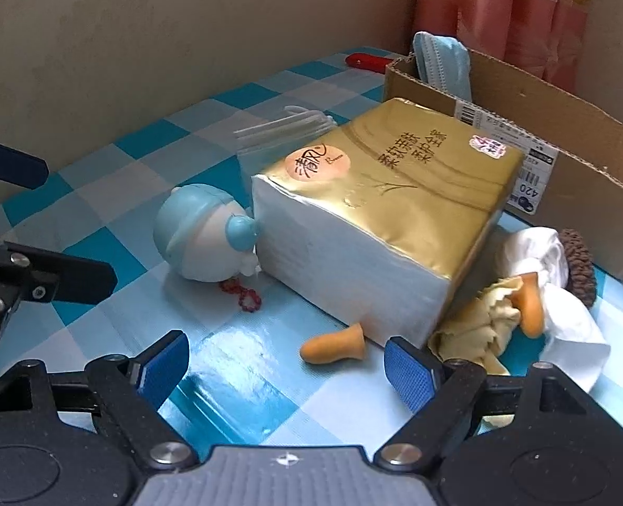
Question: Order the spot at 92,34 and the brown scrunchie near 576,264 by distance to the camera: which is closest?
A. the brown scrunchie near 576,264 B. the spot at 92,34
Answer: A. the brown scrunchie near 576,264

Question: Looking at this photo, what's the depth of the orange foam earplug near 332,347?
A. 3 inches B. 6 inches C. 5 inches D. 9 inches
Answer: B. 6 inches

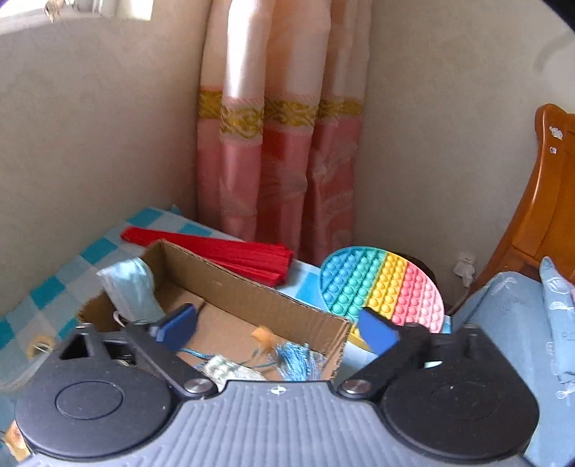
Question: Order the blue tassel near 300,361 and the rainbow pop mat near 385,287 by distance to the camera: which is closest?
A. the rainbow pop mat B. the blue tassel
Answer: B. the blue tassel

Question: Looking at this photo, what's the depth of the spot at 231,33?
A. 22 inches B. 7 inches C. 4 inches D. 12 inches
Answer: D. 12 inches

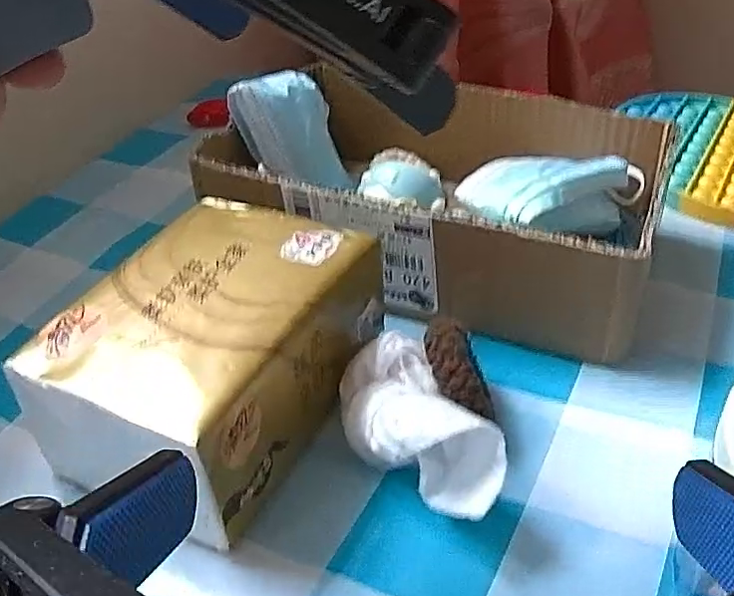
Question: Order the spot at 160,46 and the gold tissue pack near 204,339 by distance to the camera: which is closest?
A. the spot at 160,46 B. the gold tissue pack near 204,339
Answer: B. the gold tissue pack near 204,339

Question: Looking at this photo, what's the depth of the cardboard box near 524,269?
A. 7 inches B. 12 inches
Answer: B. 12 inches

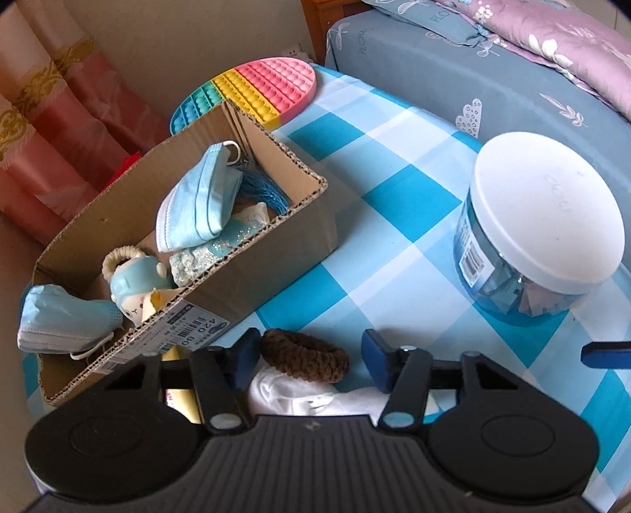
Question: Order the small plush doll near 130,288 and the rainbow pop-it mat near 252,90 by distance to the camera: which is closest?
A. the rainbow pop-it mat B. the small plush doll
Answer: B. the small plush doll

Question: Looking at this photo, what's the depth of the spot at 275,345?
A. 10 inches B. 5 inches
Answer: B. 5 inches

